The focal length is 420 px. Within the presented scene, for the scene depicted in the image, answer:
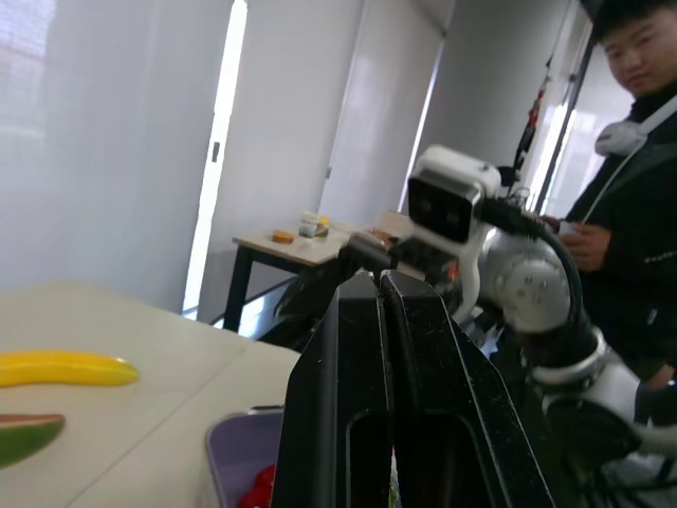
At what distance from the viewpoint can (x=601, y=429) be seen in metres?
0.32

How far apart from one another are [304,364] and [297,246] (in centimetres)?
134.6

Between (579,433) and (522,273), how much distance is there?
0.15 metres

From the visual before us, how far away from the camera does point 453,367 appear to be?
2.43 inches

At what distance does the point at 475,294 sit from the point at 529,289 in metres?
0.06

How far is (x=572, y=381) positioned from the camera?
319 mm

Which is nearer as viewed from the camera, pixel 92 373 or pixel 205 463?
pixel 205 463

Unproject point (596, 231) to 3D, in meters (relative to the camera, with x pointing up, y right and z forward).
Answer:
(0.042, 0.561, 0.903)

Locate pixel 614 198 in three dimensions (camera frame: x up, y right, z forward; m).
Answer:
(0.115, 0.604, 0.907)

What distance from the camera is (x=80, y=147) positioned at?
84.6cm

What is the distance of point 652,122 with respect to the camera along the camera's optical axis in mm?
893

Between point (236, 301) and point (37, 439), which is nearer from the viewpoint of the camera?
point (37, 439)

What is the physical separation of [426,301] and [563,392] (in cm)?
31.8

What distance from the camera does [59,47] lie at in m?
0.77

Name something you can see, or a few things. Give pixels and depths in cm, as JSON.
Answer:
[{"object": "person", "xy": [635, 159], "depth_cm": 89.9}]

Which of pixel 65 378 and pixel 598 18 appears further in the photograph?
pixel 598 18

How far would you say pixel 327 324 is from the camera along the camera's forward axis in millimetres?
71

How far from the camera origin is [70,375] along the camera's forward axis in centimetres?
47.0
